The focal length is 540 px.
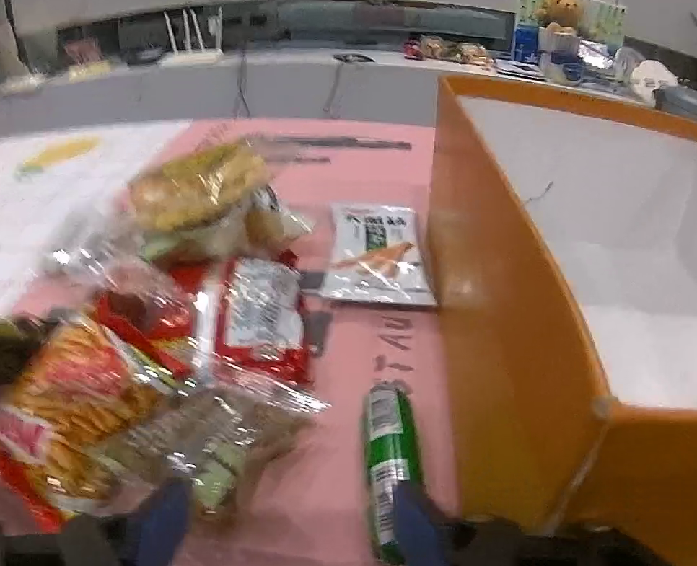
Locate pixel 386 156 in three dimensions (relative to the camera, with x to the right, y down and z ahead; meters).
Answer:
(0.037, -0.122, 0.511)

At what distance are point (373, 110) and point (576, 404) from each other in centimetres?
154.0

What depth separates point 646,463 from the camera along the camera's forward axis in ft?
0.302

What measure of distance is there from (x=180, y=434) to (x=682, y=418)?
160mm

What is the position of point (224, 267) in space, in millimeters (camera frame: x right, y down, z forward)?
(-69, -9, 296)

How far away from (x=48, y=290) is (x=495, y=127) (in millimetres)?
319

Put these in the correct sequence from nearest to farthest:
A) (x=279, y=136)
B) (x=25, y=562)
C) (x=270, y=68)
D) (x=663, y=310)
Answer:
(x=25, y=562) < (x=663, y=310) < (x=279, y=136) < (x=270, y=68)

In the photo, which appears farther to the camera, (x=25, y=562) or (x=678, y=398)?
(x=678, y=398)

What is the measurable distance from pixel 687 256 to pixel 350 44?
1.576 m

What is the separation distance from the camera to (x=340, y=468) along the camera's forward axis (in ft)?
0.701

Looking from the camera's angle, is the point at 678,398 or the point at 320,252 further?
the point at 320,252

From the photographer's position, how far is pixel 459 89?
13.43 inches

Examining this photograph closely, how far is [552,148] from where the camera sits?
0.358 m

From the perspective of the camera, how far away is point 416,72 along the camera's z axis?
4.820ft

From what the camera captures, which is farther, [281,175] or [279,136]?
[279,136]

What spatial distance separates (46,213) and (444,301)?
350 mm

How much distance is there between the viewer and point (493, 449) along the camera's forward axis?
0.161 meters

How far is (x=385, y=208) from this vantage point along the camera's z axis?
399 millimetres

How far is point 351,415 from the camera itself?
23.9 cm

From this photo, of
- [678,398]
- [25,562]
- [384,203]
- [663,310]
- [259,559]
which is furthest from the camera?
[384,203]

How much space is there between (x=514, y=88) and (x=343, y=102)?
1.270 metres

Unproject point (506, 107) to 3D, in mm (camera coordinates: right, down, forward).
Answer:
(109, -122, 348)

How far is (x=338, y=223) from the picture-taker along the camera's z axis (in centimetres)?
36.4
